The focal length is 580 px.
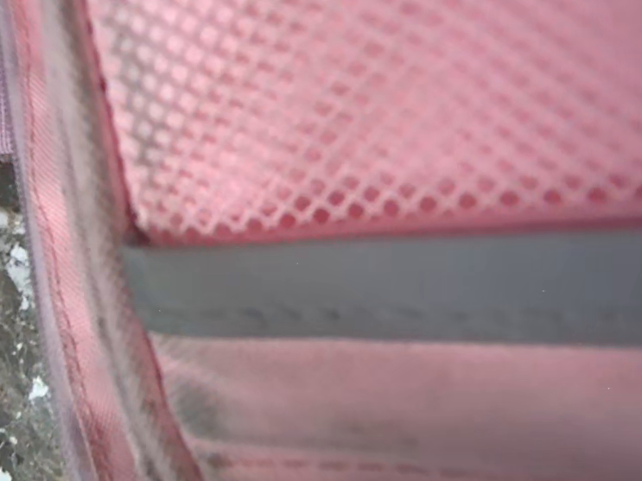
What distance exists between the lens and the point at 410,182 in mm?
57

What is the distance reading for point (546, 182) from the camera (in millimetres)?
57

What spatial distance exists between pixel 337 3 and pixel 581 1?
0.020 metres

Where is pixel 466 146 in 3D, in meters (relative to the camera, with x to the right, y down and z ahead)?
(0.012, -0.008, 0.057)

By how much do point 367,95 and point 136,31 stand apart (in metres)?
0.023

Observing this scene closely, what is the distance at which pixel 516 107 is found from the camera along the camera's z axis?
5.6cm

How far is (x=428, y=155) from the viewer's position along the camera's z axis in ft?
0.186

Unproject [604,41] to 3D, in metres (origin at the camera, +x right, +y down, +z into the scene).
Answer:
(0.023, -0.016, 0.056)

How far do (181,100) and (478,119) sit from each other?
0.090ft

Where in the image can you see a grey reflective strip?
[537, 285]

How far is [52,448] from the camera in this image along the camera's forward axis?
16.7 centimetres

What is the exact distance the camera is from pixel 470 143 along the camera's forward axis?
57 mm

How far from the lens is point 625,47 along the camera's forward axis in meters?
0.056

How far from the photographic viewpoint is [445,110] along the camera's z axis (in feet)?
0.184
